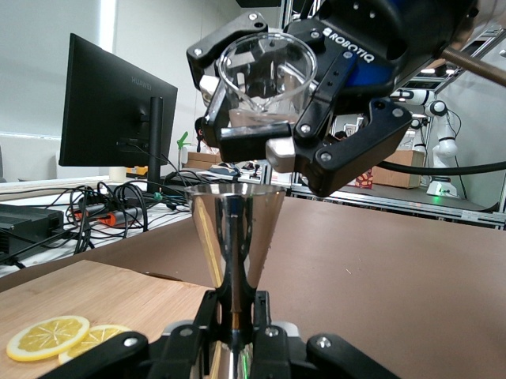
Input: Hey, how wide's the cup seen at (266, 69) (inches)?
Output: Just about 2.0 in.
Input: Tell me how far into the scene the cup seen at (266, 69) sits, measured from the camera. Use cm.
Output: Approximately 17.9 cm.
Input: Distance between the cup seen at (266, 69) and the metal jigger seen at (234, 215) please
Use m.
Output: Around 0.104 m.
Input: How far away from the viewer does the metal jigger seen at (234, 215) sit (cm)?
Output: 11.5 cm from the camera.
